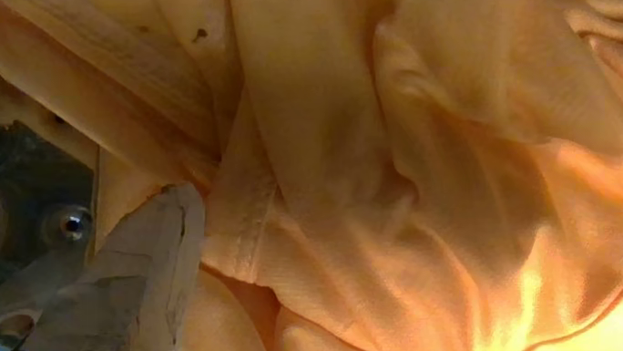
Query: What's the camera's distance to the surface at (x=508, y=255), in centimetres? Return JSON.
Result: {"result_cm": 13.3}
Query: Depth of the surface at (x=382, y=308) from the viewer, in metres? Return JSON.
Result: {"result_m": 0.135}
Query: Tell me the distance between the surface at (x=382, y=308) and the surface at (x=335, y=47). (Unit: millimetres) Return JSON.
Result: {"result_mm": 65}
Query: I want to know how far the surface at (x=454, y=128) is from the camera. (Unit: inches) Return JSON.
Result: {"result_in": 5.7}
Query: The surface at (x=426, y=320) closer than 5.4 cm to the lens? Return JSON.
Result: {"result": false}
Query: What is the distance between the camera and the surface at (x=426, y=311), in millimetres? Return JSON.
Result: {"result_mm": 134}
